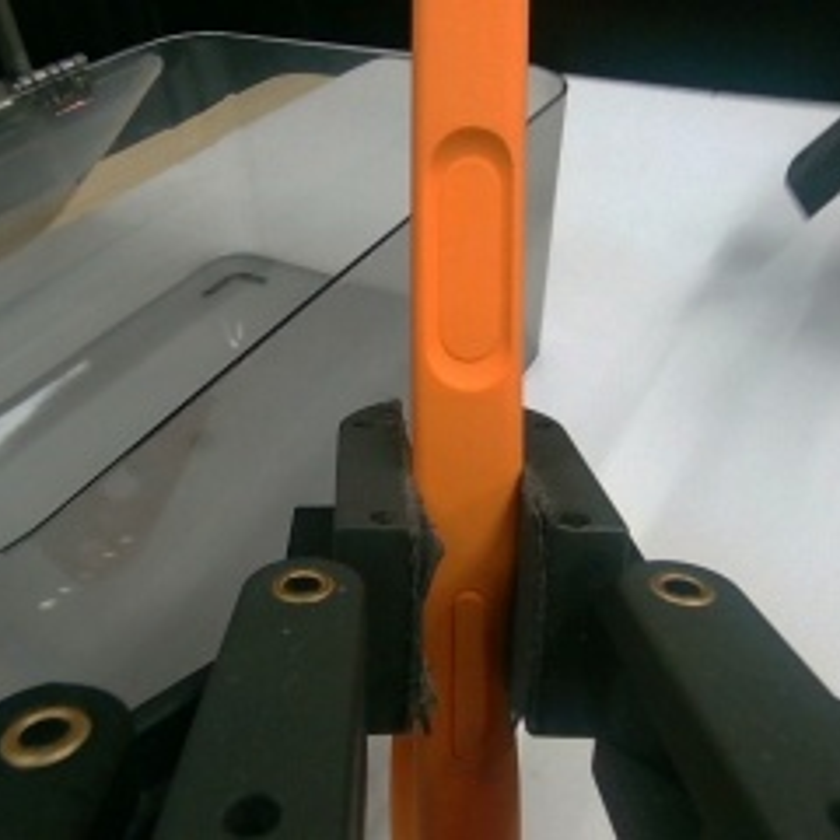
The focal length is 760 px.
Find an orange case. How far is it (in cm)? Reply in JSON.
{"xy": [453, 761], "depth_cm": 8.5}
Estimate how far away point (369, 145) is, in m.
0.29
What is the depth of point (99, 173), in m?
0.30
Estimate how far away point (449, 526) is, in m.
0.09
